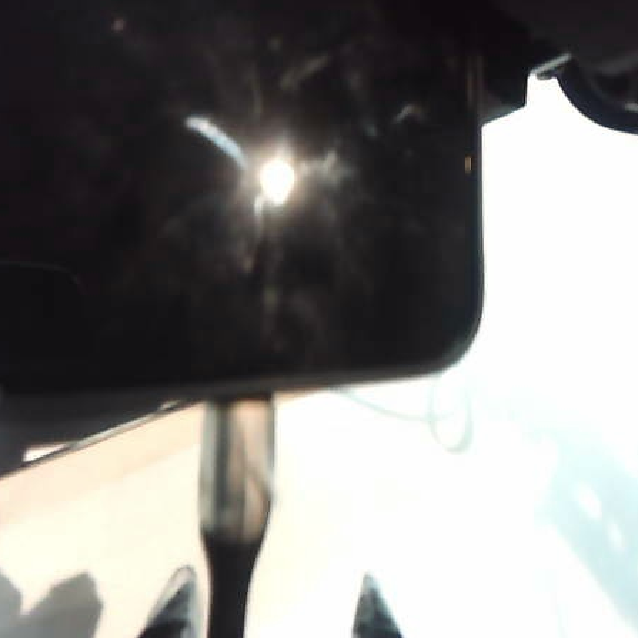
The distance separating the flat glossy black phone seen at (187, 184) from the fingertips is 2.4 in.
The distance separating the charging port seen at (237, 388) from the fingertips is 1.4 in.
